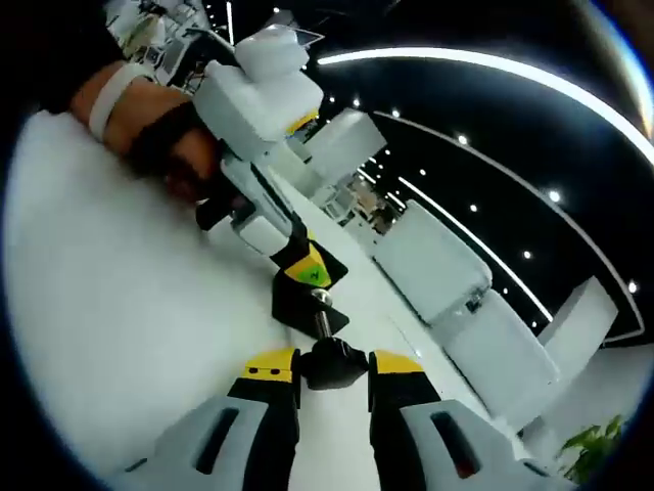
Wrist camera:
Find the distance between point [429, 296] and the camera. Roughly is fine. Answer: 64 cm
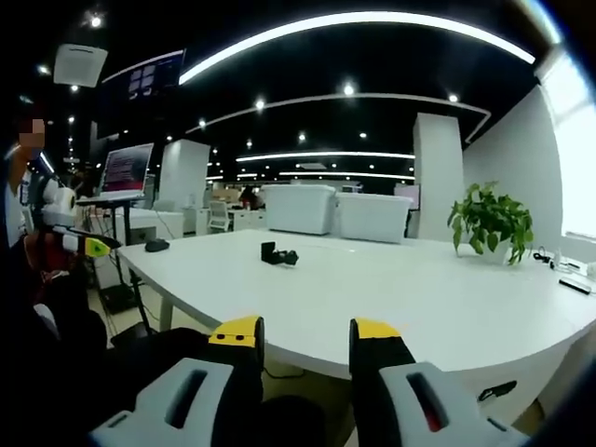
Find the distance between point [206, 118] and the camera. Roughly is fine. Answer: 348 cm
